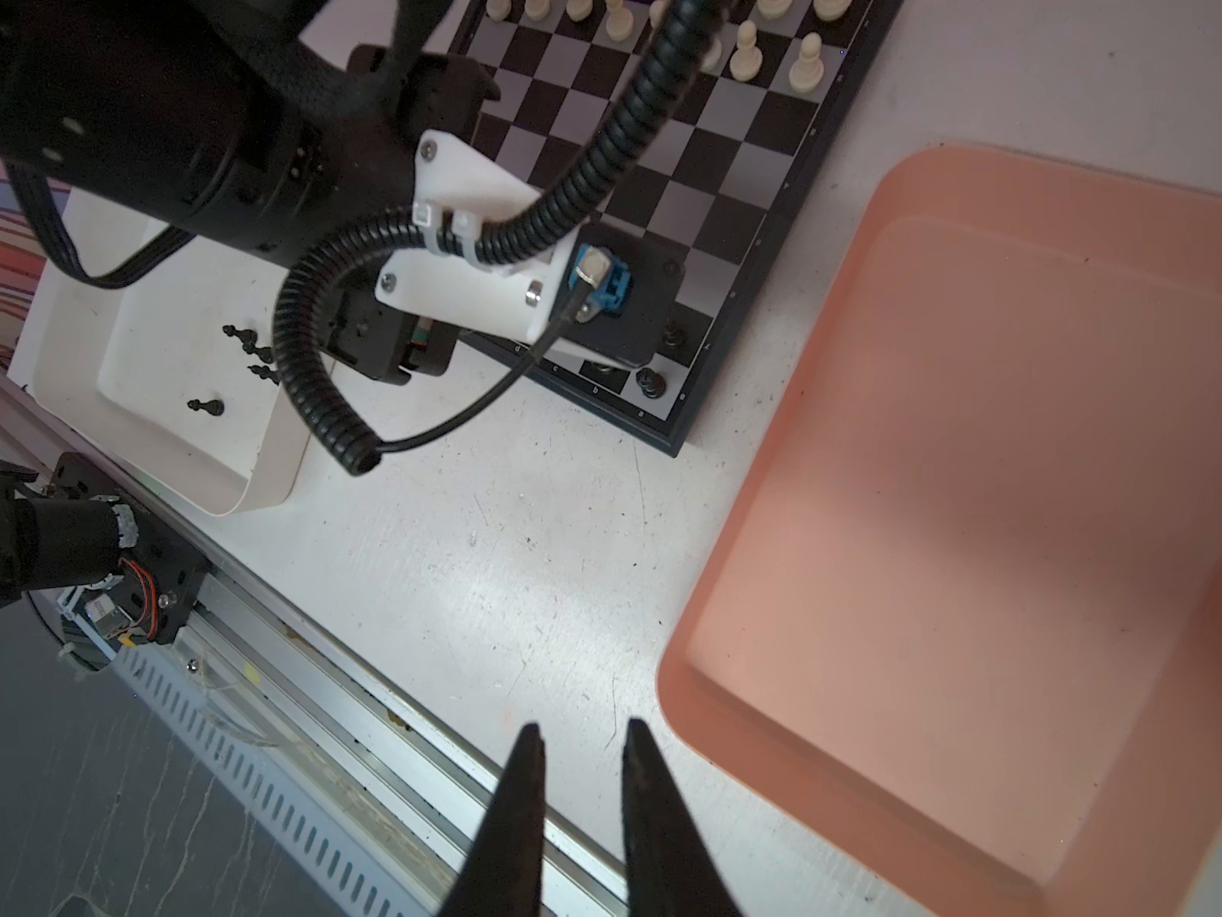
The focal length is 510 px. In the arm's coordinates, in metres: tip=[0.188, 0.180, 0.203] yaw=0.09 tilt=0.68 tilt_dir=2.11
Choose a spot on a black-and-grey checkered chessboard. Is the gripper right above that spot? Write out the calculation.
Black-and-grey checkered chessboard: pixel (713, 192)
Spot straight below the gripper: (684, 617)
Offset right in the picture: about 0.020 m
Offset up in the picture: about 0.203 m
Picture right, in the arm's axes = (cos(yaw), sin(yaw)) = (cos(0.09), sin(0.09)) = (0.996, 0.090)
Picture up, in the arm's axes = (-sin(yaw), cos(yaw)) = (-0.090, 0.996)
Move = offset right * picture right + offset up * picture up = 0.020 * (0.996, 0.090) + 0.203 * (-0.090, 0.996) = (0.002, 0.204) m
Target = tip + move = (0.188, 0.180) + (0.002, 0.204) = (0.190, 0.384) m
Distance to move = sqrt(0.002^2 + 0.204^2) = 0.204 m
Lined up (within 0.02 m)? 0.204 >= 0.02, so no
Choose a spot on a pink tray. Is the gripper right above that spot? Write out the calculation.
Pink tray: pixel (1013, 603)
Spot straight below the gripper: (684, 617)
Offset right in the picture: about 0.140 m
Offset up in the picture: about 0.007 m
Picture right, in the arm's axes = (cos(yaw), sin(yaw)) = (cos(0.09), sin(0.09)) = (0.996, 0.090)
Picture up, in the arm's axes = (-sin(yaw), cos(yaw)) = (-0.090, 0.996)
Move = offset right * picture right + offset up * picture up = 0.140 * (0.996, 0.090) + 0.007 * (-0.090, 0.996) = (0.139, 0.020) m
Target = tip + move = (0.188, 0.180) + (0.139, 0.020) = (0.327, 0.200) m
Distance to move = sqrt(0.139^2 + 0.020^2) = 0.140 m
Lined up (within 0.02 m)? 0.140 >= 0.02, so no
